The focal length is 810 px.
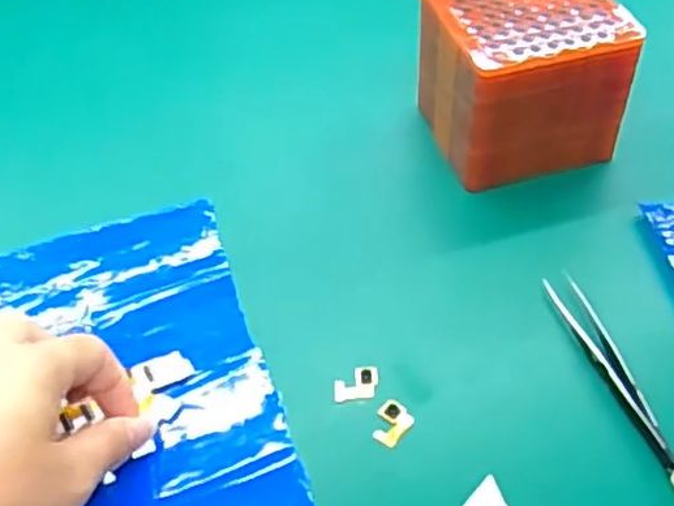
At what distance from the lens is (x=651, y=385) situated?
0.325 m

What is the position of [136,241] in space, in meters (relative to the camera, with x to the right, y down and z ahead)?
(-0.096, -0.005, 0.416)

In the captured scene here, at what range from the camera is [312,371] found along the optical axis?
0.355 metres

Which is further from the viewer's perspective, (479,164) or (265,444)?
(479,164)

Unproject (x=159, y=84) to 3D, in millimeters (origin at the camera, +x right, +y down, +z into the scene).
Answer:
(-105, -102, 515)

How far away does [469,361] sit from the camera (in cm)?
35.0

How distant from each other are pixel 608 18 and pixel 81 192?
29.0 centimetres

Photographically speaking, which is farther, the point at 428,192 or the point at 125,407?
the point at 428,192

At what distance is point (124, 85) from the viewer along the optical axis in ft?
1.702

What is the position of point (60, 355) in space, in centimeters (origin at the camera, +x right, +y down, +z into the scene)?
(-9.4, 3.6, 29.9)

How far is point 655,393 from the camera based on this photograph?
0.322 metres

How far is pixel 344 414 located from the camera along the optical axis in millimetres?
340

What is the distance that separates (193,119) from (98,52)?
9.7cm

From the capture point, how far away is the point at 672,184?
42.9 centimetres

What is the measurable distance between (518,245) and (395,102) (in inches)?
5.04

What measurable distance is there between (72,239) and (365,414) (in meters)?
0.179

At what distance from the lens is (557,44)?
376 millimetres

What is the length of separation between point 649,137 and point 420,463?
0.249 m

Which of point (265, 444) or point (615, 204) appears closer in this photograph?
point (265, 444)

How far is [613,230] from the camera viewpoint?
0.404 meters

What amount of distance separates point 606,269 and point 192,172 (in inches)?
8.87
